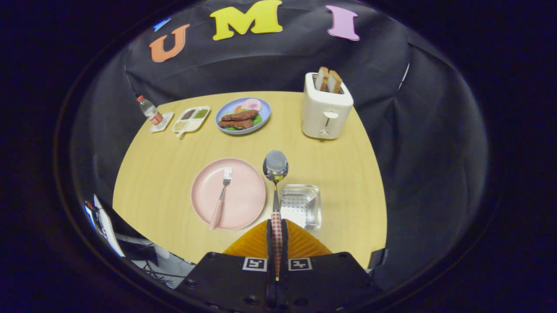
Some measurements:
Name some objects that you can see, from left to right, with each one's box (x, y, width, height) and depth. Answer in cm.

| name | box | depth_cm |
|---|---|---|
| pink plate | [191, 158, 75, 72] | 31.8 |
| fork | [209, 167, 23, 63] | 35.3 |
| blue plate | [215, 97, 56, 38] | 48.1 |
| cooked meat | [218, 119, 35, 11] | 41.7 |
| cooked meat | [221, 110, 37, 11] | 43.3 |
| clear square container | [280, 184, 42, 48] | 31.2 |
| white toaster | [302, 73, 51, 66] | 32.8 |
| bread slice | [315, 67, 14, 24] | 33.3 |
| bread slice | [327, 70, 15, 23] | 32.5 |

